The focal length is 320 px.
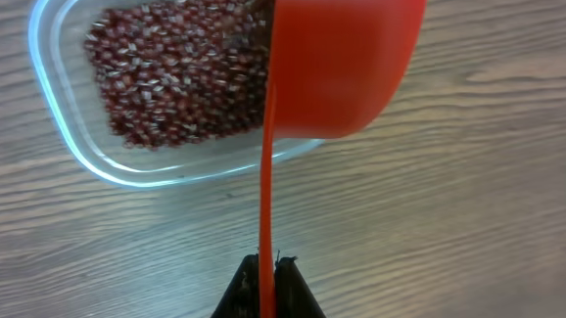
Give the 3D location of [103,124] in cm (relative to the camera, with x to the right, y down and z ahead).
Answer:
(-10.7, -2.0, 18.6)

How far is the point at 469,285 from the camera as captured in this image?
351 mm

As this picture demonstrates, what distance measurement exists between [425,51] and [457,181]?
0.130 metres

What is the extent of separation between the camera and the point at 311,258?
299mm

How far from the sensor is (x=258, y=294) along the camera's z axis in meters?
0.070

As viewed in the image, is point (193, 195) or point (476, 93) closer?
point (193, 195)

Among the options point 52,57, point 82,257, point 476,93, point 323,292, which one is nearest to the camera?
point 52,57

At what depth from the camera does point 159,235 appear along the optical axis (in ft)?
0.855

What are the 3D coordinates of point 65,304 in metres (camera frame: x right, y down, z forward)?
(-0.183, 0.122, 0.260)

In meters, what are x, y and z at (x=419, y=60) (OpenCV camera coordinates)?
(0.114, -0.083, 0.266)

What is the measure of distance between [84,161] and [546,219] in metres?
0.436

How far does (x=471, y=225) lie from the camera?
1.079 ft

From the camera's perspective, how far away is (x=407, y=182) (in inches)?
11.72

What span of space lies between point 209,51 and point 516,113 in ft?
0.937

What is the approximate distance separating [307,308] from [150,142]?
0.577 ft

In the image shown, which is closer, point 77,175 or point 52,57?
point 52,57

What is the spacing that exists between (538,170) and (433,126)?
0.137 meters

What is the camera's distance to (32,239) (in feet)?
0.786

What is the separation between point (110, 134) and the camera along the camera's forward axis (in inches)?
7.52

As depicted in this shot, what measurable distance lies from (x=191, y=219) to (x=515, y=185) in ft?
1.047

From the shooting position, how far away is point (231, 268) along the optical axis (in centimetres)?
28.4

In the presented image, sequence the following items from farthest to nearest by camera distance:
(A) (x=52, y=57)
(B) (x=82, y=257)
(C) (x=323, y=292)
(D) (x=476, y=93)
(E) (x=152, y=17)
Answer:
(C) (x=323, y=292) → (D) (x=476, y=93) → (B) (x=82, y=257) → (E) (x=152, y=17) → (A) (x=52, y=57)

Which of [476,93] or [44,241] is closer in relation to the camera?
[44,241]
